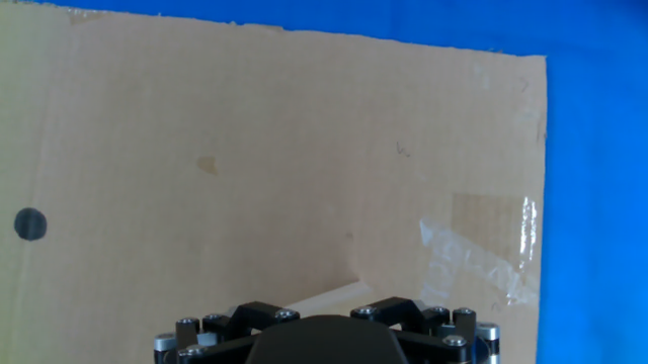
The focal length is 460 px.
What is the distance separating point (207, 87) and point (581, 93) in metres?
0.277

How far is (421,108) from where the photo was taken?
0.334 meters

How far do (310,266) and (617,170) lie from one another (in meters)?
0.237

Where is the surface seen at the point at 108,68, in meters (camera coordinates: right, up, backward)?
(-0.155, 0.085, -0.325)

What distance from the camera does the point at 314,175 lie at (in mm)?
324

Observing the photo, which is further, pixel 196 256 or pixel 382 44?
pixel 382 44

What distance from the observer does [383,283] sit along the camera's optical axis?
0.318 metres

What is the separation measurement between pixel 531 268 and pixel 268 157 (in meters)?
0.202

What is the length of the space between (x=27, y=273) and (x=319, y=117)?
0.734 ft

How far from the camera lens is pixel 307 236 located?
31.9 cm

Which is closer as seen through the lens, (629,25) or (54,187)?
(54,187)

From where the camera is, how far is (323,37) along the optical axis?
1.104ft

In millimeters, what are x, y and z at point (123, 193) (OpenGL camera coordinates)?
(-141, -3, -315)

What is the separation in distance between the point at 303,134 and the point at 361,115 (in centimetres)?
4.5

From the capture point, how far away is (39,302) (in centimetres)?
30.5

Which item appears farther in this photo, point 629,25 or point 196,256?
point 629,25

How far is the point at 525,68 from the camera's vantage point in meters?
0.342

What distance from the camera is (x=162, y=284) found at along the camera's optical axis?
31.0 cm

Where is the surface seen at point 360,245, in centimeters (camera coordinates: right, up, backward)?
(2.3, -4.0, -32.0)

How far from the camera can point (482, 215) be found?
12.88 inches

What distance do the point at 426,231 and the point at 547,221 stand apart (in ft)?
0.292
